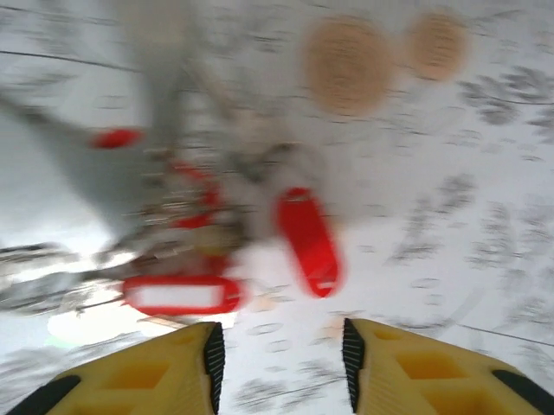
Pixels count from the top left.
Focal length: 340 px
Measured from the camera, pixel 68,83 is 4.5 in away.
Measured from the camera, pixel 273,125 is 5.2 in away.
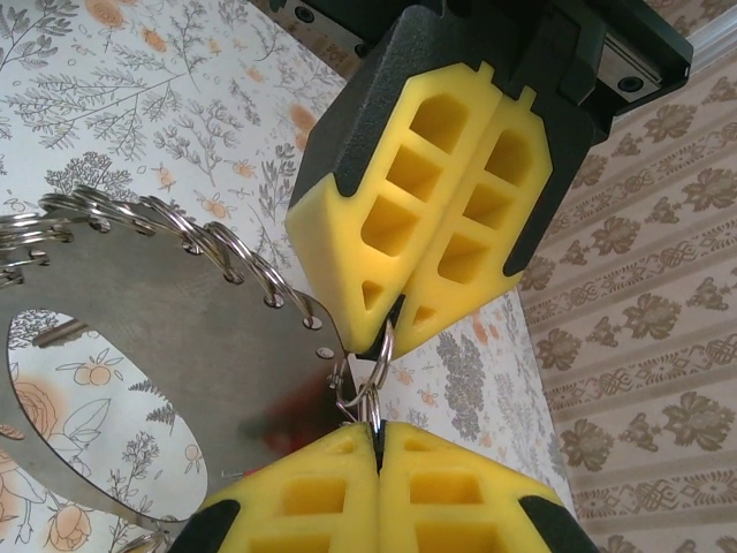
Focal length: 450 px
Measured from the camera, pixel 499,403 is 21.0 in away.
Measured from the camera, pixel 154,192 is 12.5 in away.
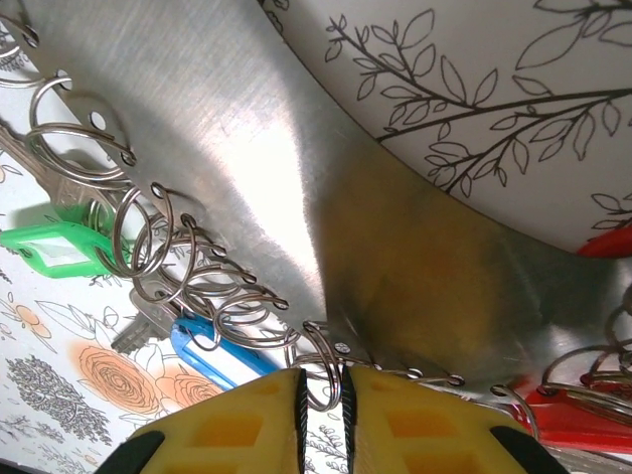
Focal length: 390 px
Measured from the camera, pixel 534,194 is 2.7 in away.
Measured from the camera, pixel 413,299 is 3.4 in away.
